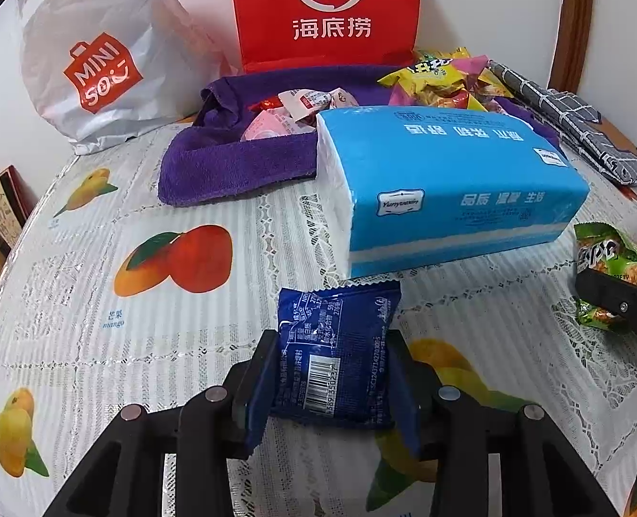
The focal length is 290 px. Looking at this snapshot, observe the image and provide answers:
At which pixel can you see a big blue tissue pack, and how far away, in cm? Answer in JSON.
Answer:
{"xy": [446, 190], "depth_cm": 10.8}

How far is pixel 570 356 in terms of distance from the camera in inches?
4.15

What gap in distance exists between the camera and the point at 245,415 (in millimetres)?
70

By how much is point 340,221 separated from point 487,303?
87mm

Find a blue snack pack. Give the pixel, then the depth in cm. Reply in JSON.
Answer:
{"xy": [336, 354], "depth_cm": 10.4}

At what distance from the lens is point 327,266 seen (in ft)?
0.51

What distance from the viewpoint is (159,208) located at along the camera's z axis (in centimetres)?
19.5

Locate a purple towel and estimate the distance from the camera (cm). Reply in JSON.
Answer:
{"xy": [236, 161], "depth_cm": 17.5}

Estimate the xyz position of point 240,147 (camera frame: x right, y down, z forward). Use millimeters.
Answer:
(-50, -71, 173)

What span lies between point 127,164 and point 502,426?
1.139 ft

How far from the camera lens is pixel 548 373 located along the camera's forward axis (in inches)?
4.05

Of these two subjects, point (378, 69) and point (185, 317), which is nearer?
point (185, 317)

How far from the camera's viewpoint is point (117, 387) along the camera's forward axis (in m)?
0.11

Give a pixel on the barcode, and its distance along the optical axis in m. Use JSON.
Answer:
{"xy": [319, 384], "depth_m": 0.101}

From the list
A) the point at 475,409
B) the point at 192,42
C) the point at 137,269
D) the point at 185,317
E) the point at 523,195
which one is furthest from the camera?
the point at 192,42

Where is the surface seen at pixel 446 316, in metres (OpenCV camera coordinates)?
(0.062, 0.028, 0.131)

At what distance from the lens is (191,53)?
0.26 metres

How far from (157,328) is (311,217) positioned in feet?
0.36

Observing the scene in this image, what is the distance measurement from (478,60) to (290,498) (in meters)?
0.31

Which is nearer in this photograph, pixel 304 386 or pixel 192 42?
pixel 304 386

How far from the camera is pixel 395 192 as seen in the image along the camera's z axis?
0.11m

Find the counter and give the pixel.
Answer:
(73, 314)
